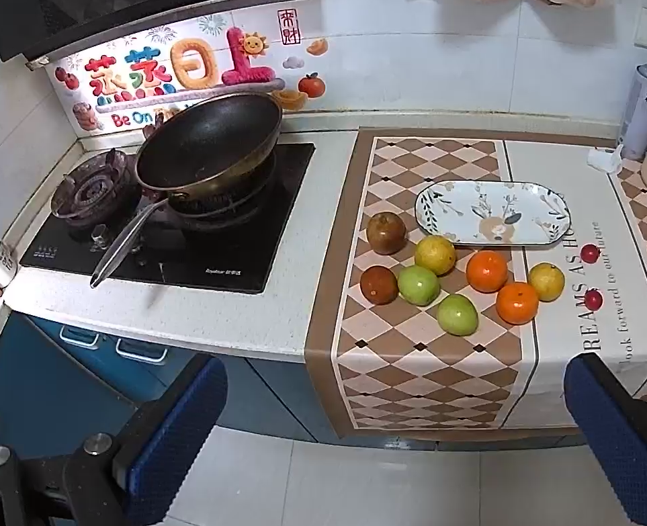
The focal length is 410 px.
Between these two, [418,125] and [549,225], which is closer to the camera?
[549,225]

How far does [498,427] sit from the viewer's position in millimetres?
699

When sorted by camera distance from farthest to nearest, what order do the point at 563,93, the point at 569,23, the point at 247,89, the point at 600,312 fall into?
the point at 247,89
the point at 563,93
the point at 569,23
the point at 600,312

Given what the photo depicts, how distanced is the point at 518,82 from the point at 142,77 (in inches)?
36.16

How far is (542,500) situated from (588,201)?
916 millimetres

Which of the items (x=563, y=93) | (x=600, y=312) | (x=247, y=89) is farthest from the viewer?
(x=247, y=89)

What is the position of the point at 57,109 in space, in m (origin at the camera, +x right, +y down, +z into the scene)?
(-0.852, -0.445, 1.023)

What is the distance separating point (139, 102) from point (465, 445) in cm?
134.8

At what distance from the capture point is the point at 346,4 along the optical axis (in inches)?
27.55

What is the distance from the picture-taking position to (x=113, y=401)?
45.28 inches

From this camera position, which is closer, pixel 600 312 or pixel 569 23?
pixel 600 312

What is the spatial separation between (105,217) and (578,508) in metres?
1.529

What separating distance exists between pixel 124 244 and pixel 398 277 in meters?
0.416

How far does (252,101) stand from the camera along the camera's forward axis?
80.9 cm

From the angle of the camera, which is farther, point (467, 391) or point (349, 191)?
point (349, 191)

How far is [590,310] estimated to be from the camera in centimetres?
53.2

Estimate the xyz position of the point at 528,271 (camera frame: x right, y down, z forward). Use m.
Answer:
(0.327, 0.016, 0.603)

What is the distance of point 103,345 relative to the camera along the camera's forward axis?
0.794m

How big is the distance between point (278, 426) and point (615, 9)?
1.295 m

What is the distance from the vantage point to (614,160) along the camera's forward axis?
69.4 cm

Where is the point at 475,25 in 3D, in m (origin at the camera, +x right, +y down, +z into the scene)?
(0.286, -0.470, 0.675)

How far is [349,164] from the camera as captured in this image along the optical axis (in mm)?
848

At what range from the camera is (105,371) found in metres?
0.981
